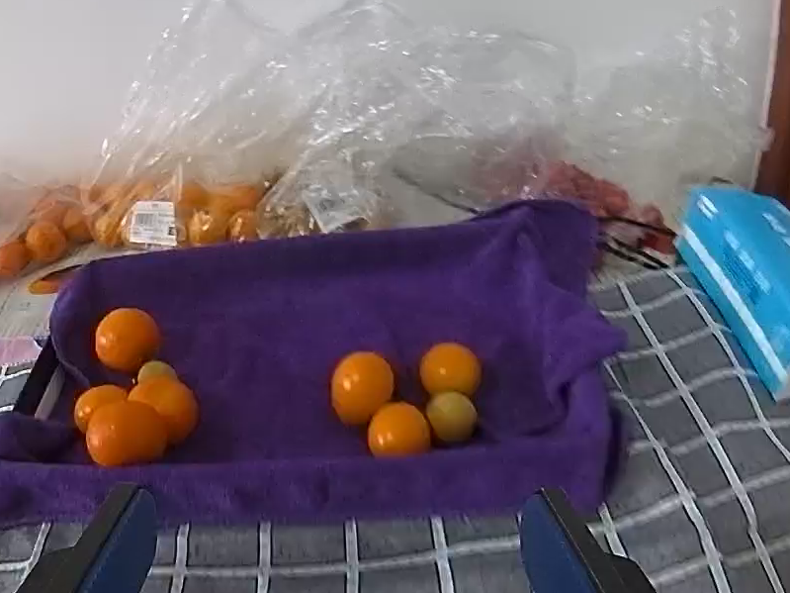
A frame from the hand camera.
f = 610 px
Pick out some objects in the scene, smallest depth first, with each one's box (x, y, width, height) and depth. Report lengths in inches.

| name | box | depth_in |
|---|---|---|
| orange fruit | [85, 399, 83, 68] | 11.1 |
| orange fruit | [367, 402, 64, 55] | 11.8 |
| green fruit | [426, 391, 52, 53] | 12.0 |
| orange fruit | [330, 351, 65, 75] | 12.4 |
| orange fruit | [129, 376, 70, 69] | 12.6 |
| orange fruit | [419, 342, 63, 55] | 12.8 |
| orange fruit | [73, 384, 55, 50] | 13.1 |
| orange fruit | [94, 308, 66, 64] | 14.4 |
| clear plastic bag | [540, 11, 230, 216] | 17.2 |
| orange fruit | [187, 208, 39, 38] | 18.8 |
| orange fruit | [227, 210, 32, 32] | 19.3 |
| orange fruit | [24, 219, 44, 43] | 20.2 |

